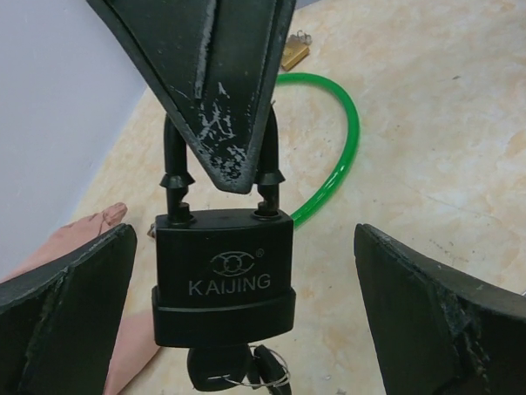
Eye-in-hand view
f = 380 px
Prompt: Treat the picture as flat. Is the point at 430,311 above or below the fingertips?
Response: The point at 430,311 appears below the fingertips in the picture.

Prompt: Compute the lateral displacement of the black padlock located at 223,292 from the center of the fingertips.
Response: Just about 0.007m to the left.

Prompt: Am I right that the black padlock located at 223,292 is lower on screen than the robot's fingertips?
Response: Yes.

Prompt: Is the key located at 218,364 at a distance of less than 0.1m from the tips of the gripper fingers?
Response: yes

